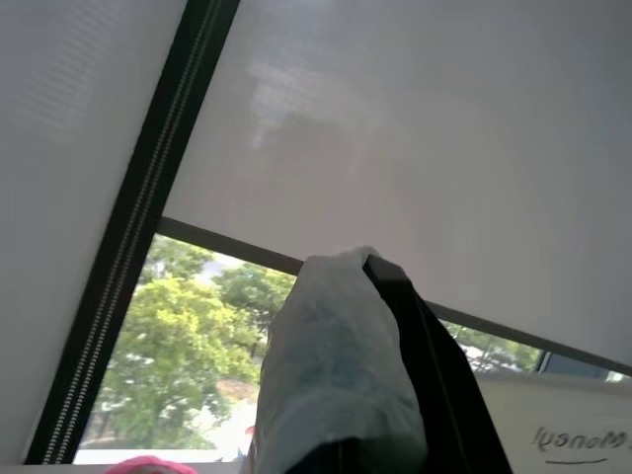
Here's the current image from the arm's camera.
depth of point (539,241): 88.9 centimetres
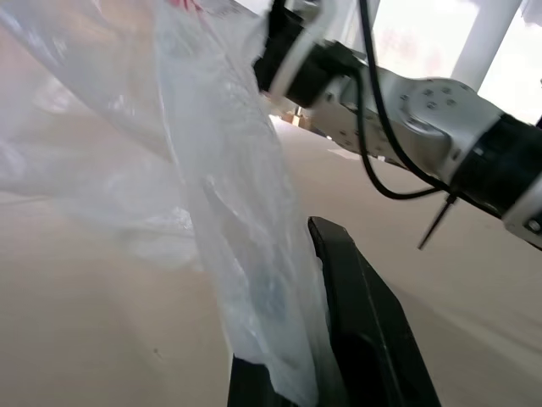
depth of point (329,259): 7.1 centimetres
